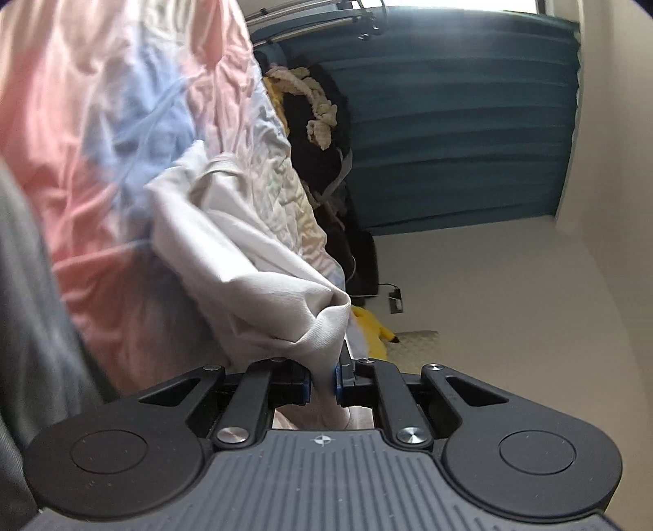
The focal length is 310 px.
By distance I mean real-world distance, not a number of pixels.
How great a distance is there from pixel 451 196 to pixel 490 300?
2.677ft

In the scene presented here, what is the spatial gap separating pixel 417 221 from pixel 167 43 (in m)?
2.239

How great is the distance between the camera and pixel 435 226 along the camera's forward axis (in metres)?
2.333

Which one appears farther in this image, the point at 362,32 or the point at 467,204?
the point at 467,204

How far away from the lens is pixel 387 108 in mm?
1616

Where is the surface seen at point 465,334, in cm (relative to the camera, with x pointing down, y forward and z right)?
(37.1, 171.8, 87.9)

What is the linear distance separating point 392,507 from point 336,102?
5.941 ft

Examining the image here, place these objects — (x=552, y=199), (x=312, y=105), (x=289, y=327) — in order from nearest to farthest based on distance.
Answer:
(x=289, y=327) → (x=312, y=105) → (x=552, y=199)

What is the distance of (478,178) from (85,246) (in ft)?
7.473

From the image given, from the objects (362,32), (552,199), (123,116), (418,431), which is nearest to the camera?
(418,431)

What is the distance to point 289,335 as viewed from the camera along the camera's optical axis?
0.348 ft

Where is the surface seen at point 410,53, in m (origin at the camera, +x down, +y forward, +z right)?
(-1.215, 1.320, 0.485)

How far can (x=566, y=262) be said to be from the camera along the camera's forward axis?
5.844ft

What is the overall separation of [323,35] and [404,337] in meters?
1.756

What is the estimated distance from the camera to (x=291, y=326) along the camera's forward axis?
0.105m

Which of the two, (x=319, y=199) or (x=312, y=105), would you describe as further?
(x=319, y=199)

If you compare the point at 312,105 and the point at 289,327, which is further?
the point at 312,105

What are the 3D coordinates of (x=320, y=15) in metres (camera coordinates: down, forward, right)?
(-1.176, 1.026, -0.009)

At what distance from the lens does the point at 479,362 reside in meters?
1.575

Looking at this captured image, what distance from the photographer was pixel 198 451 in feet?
0.172

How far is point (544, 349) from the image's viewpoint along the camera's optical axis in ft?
4.829

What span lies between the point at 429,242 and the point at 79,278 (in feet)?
7.638

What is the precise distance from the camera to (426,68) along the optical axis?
138.0 cm
